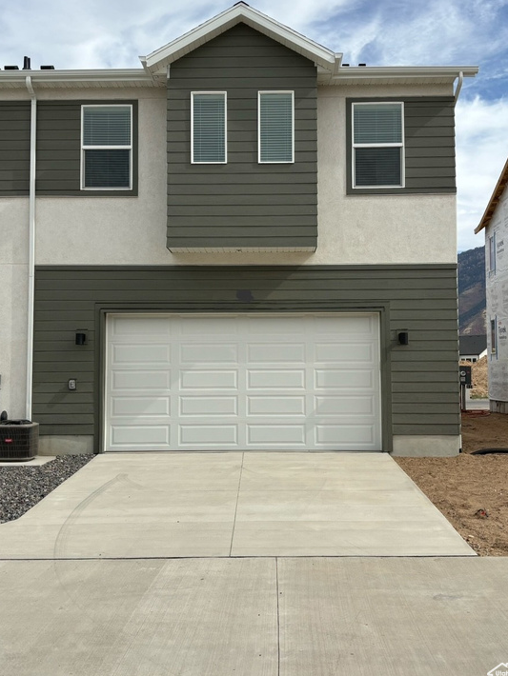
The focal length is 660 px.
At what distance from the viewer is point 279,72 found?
9870mm

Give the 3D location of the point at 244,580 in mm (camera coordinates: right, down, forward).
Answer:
(-70, 1775, 4834)

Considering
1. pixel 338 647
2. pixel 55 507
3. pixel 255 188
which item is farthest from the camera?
pixel 255 188

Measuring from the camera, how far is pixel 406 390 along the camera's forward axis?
10.2m

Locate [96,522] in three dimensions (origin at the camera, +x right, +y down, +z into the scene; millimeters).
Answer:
(-1560, 1829, 6541)

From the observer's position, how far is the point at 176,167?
9.81m

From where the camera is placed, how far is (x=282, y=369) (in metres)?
10.3

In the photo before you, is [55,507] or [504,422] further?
[504,422]

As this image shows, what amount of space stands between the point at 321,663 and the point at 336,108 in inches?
340

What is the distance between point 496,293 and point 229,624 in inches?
722

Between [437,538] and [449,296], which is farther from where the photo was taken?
[449,296]

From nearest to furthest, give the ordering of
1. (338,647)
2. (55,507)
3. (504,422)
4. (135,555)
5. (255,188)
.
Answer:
(338,647), (135,555), (55,507), (255,188), (504,422)

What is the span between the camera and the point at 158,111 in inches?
406

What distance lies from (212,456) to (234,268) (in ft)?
9.58

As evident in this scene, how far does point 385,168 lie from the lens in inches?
406

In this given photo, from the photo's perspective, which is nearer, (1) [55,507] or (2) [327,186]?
(1) [55,507]

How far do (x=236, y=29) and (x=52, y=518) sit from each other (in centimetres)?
740

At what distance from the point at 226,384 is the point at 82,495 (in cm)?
328

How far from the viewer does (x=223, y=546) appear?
570 cm

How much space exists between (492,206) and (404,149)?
11.1 m

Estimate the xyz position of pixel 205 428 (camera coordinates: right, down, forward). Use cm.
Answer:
(-76, 142, 1032)

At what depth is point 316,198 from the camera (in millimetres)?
9947

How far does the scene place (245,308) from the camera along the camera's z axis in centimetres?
1028
